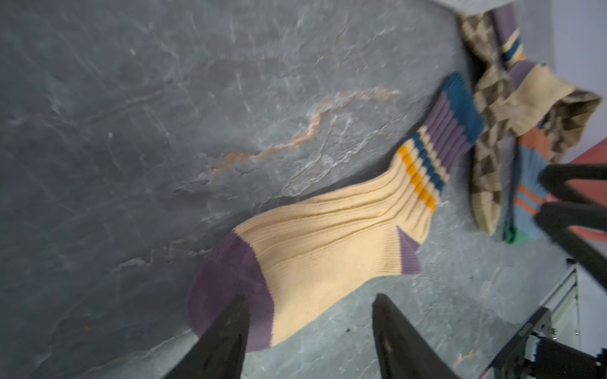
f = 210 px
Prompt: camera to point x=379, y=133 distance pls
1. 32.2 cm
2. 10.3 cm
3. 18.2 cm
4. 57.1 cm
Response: 3.

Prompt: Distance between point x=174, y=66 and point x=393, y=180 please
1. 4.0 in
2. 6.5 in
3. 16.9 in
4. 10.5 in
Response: 2.

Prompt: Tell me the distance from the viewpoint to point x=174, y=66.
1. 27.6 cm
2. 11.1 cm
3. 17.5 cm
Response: 2.

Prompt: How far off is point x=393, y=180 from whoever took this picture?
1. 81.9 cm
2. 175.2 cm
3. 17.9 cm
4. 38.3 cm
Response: 3.

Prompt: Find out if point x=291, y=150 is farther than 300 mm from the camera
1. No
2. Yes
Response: 1.

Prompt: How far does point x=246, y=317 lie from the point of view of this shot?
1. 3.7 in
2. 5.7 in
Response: 1.

